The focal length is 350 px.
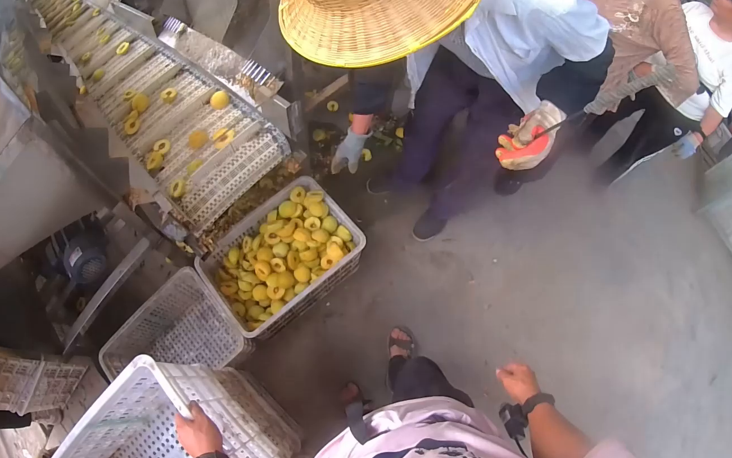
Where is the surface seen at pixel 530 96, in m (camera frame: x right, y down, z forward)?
(0.382, -0.326, 0.714)

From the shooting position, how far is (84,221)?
86.1cm

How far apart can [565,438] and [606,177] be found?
1694 mm

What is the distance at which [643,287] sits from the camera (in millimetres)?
1532

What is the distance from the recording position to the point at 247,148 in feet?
3.34

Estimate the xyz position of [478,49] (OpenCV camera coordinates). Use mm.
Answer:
(214, -361, 589)

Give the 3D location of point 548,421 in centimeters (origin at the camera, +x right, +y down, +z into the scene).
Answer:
(28.1, 28.8, 41.5)

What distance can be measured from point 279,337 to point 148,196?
2.640 ft

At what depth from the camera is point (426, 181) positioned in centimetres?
155.6

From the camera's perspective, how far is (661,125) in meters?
1.15

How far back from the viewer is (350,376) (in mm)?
1340

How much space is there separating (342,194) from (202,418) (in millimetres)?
1227

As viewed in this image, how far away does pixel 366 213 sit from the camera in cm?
156.0

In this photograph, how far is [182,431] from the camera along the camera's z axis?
0.43m

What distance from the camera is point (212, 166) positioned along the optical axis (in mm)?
953

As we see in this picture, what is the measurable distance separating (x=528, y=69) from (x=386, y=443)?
753mm
